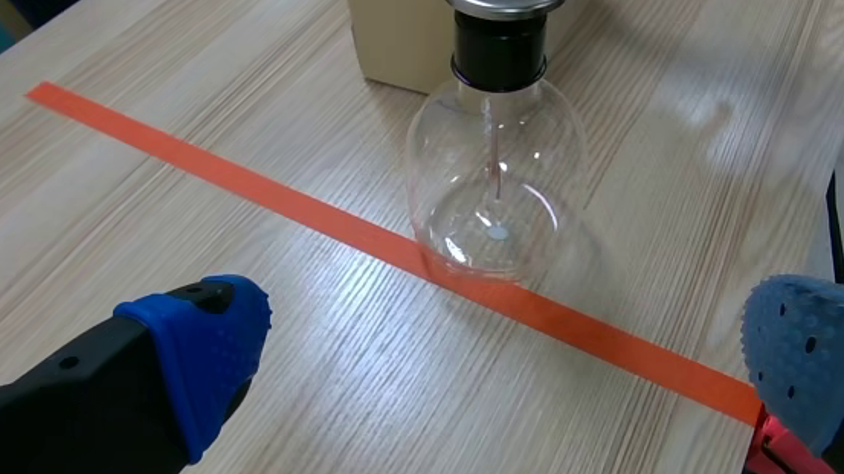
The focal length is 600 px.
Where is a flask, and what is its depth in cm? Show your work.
Position in the image: (496, 177)
Edges: (418, 112), (574, 112)
Size in pixels = 574 - 418 = 156 px
Physical size ≈ 7.3 cm
Depth = focal length · physical size / size in pixels = 600 · 7.3 / 156 = 28.1 cm
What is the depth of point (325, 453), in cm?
27.9
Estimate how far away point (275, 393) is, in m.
0.297
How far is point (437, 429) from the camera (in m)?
0.283
